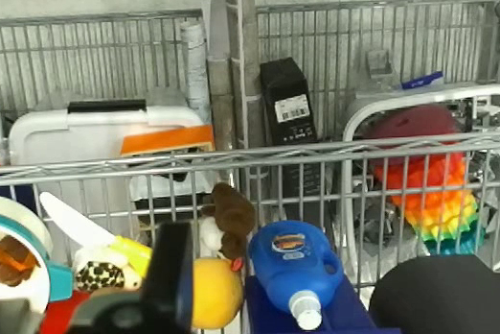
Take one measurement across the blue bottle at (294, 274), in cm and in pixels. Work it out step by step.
Real span ≈ 7.0 cm
Endpoints: (265, 291), (334, 253)
Span in pixels = sqrt((334 - 265)^2 + (291 - 253)^2) = 79 px
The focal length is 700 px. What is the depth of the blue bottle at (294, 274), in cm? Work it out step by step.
Distance from the camera = focal length * real span / span in pixels = 700 * 7.0 / 79 = 62.0 cm
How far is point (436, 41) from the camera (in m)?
1.285
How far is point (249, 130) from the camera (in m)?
1.172
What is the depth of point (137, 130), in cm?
103.2
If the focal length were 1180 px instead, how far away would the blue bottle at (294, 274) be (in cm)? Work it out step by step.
Distance from the camera = focal length * real span / span in pixels = 1180 * 7.0 / 79 = 104.6 cm
